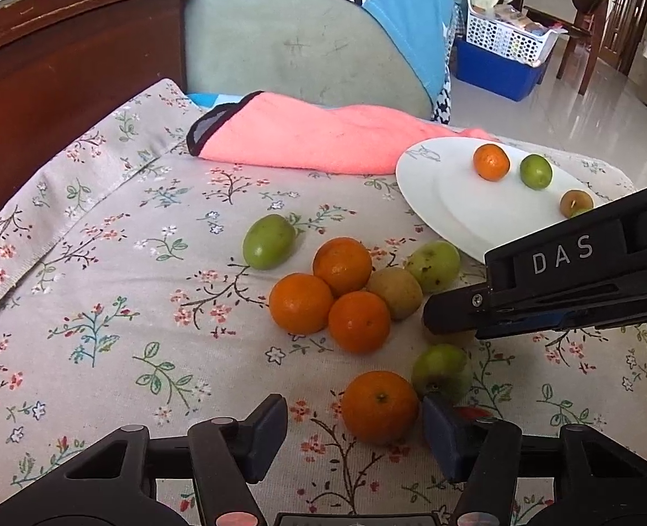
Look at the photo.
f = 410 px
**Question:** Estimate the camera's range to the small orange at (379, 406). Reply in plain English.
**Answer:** Looks like 158 mm.

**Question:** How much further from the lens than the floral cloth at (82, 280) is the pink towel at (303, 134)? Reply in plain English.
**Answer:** About 106 mm.

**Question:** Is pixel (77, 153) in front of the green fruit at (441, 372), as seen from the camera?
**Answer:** no

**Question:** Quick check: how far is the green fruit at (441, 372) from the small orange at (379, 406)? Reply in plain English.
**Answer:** Close to 34 mm.

